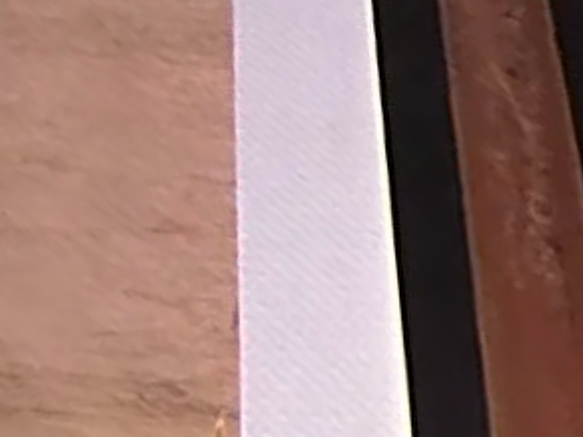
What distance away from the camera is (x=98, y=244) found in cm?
23.7

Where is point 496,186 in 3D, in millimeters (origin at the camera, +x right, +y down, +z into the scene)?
(42, -7, 245)

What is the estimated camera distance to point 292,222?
24.3 centimetres

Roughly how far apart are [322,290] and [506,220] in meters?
0.040

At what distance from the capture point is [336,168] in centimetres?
25.1

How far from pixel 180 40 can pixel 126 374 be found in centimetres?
8.5

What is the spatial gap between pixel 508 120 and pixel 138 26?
0.285 feet

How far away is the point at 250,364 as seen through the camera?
22.6cm

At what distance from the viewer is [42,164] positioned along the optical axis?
24.8cm

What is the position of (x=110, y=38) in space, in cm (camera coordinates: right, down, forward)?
(-4.2, -4.2, 26.9)

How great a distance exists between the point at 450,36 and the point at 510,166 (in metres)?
0.037

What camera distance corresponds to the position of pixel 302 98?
262mm

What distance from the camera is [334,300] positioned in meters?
0.234

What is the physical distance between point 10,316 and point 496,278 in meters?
0.095

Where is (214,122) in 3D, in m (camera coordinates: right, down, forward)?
(-0.017, -0.021, 0.256)

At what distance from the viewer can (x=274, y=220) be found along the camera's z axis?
0.243 m

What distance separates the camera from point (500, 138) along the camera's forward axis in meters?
0.252

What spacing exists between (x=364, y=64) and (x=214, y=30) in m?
0.036
